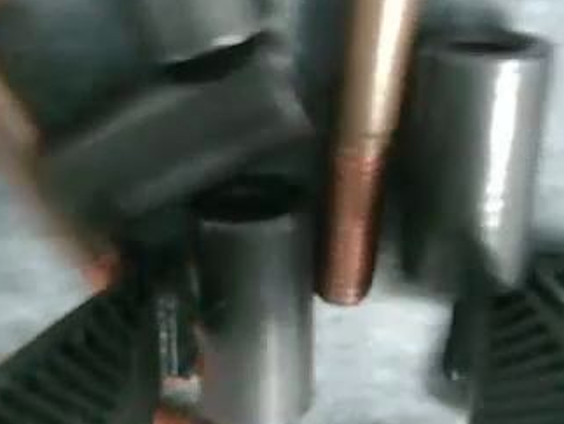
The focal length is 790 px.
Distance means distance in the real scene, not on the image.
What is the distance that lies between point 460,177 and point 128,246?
5.1cm

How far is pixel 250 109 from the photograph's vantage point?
103mm

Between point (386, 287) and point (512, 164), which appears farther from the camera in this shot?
point (386, 287)

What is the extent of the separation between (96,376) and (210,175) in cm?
3.0

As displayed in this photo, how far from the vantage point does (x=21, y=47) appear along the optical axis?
0.350 feet

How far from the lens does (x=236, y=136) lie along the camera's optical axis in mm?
105

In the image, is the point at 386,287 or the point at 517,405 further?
the point at 386,287

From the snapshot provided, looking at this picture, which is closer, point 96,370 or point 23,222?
point 96,370

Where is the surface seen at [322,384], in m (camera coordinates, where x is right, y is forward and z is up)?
(0.006, 0.133, -0.028)

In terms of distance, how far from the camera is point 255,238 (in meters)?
0.107

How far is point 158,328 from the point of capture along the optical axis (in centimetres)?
11.4

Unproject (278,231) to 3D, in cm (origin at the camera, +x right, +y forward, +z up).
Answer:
(0.0, 10.8, -0.3)

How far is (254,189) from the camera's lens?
0.114 metres

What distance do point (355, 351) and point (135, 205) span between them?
0.044 metres

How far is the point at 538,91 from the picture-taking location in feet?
0.327

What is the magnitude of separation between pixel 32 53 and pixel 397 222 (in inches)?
2.32

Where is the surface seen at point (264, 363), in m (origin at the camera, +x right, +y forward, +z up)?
(-0.003, 0.116, -0.022)

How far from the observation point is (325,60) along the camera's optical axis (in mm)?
107

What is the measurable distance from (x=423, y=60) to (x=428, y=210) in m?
0.021

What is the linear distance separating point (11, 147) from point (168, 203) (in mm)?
23

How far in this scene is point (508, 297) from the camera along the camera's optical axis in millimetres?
114
